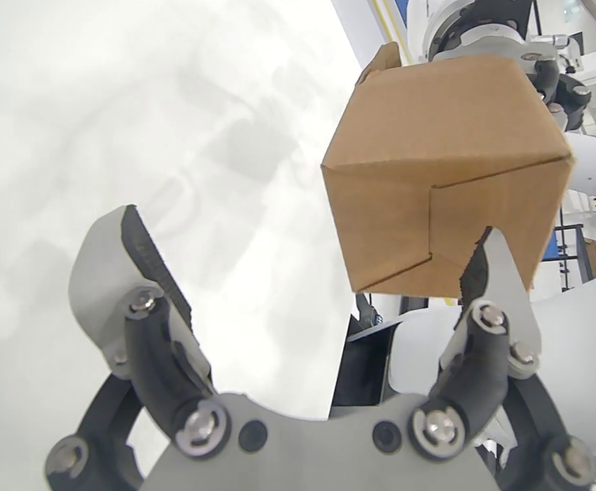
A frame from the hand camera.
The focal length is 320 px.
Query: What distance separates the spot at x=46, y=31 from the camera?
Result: 8.0 inches.
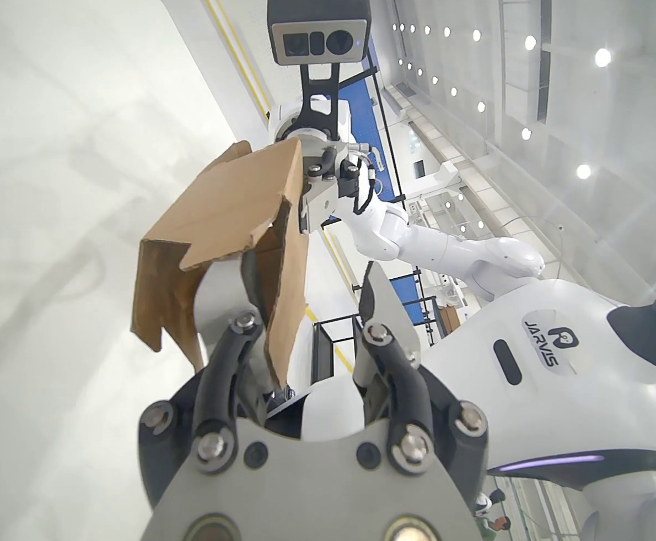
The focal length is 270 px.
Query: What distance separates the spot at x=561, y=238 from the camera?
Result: 170.7 inches.
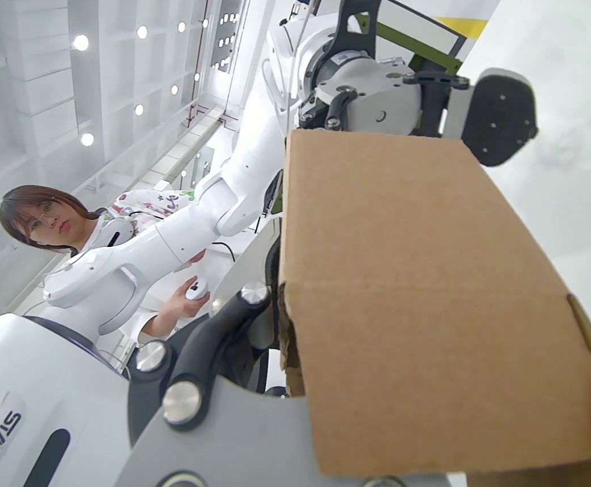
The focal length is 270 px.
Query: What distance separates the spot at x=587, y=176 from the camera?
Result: 8.1 inches.
